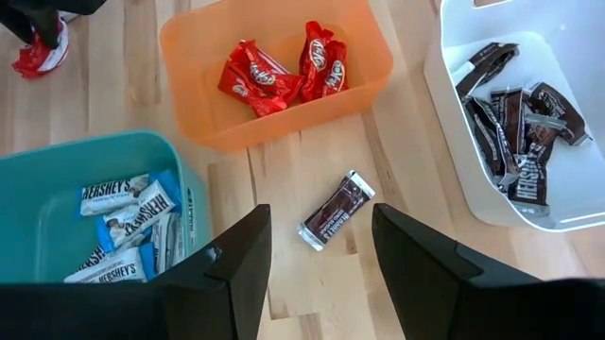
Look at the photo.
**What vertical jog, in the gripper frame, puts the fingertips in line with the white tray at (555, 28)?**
The gripper's vertical error to the white tray at (555, 28), expressed in its own frame, is 0.077 m up.

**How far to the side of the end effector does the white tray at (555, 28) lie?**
0.227 m right, roughly.

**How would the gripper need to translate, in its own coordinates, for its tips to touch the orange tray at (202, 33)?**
You'd move 0.107 m left, 0.074 m up and 0.230 m forward.

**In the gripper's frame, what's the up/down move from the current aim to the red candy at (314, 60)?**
About 0.048 m up.

